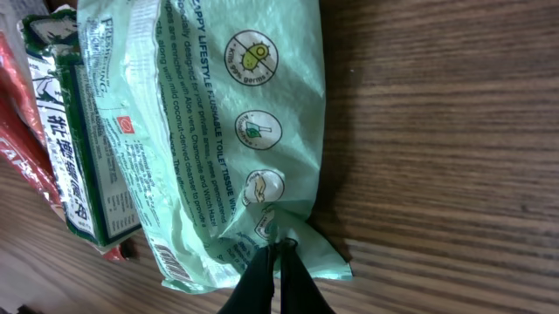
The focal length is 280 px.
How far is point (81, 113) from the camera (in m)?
0.108
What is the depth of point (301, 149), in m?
0.083
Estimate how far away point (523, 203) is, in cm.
7.1
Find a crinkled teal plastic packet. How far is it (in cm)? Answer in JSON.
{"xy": [204, 66], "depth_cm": 7.3}
